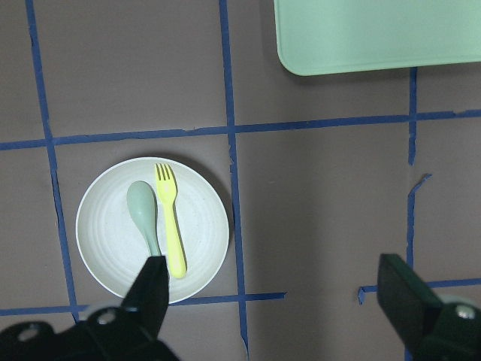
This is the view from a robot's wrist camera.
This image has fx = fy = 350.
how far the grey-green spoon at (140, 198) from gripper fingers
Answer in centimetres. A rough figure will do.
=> 35 cm, roughly.
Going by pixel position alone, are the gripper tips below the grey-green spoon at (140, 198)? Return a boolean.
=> True.
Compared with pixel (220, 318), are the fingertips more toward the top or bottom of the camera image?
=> The fingertips are closer to the top edge than pixel (220, 318).
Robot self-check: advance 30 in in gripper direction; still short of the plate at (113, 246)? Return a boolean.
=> false
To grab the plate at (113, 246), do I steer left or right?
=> Going by the photo, left.
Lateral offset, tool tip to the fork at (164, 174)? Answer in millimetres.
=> It's 129 mm left.
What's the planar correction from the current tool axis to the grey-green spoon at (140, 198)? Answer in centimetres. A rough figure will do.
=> The gripper should go 16 cm left and 5 cm down.
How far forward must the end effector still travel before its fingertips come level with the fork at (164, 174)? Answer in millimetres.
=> About 311 mm.
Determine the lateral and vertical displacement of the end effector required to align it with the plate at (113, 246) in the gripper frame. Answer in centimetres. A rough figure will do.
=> To line the gripper up with the plate at (113, 246) in its own frame, it should move 21 cm left and 12 cm down.
